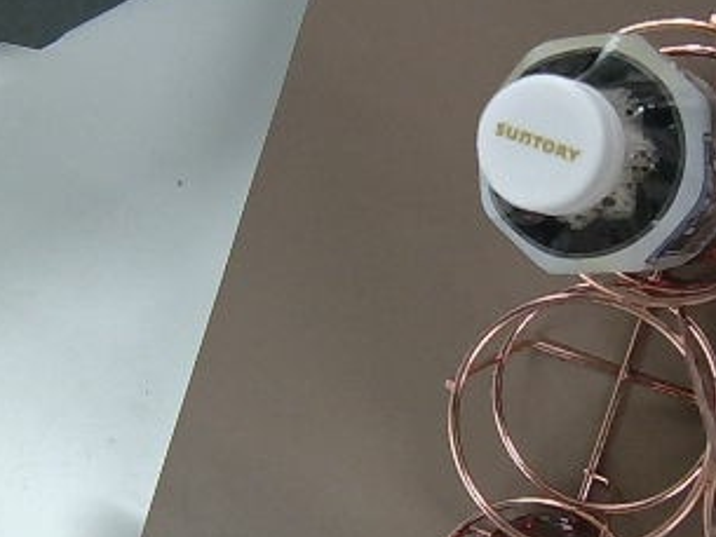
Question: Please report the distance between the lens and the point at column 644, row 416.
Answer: 44 cm

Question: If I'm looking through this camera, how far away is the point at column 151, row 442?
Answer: 67 cm

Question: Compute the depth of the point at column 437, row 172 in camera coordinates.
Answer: 47 cm

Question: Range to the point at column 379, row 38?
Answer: 47 cm

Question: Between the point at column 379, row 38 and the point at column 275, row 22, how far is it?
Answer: 15 cm

